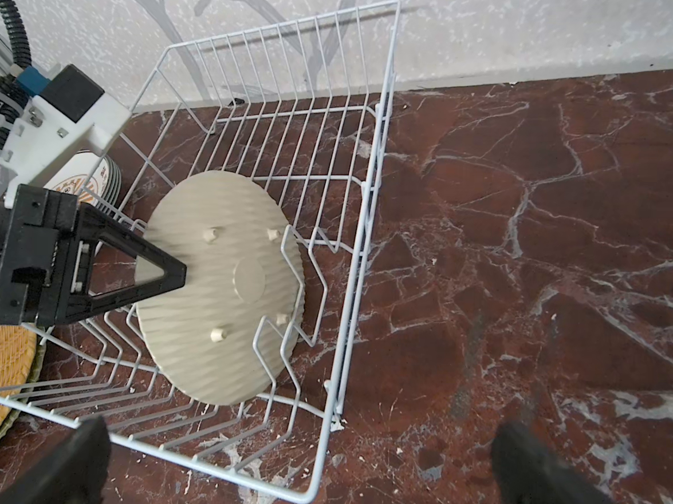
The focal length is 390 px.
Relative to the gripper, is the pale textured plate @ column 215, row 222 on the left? Yes
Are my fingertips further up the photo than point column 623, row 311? No.
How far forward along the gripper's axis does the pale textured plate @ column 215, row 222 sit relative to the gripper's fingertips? Measured along the approach axis, the fingertips are short of the pale textured plate @ column 215, row 222 by 213 mm.
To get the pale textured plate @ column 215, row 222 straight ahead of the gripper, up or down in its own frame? To aim directly at the pale textured plate @ column 215, row 222, the end effector must shift, in its own frame, down.
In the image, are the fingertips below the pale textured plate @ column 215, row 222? Yes.
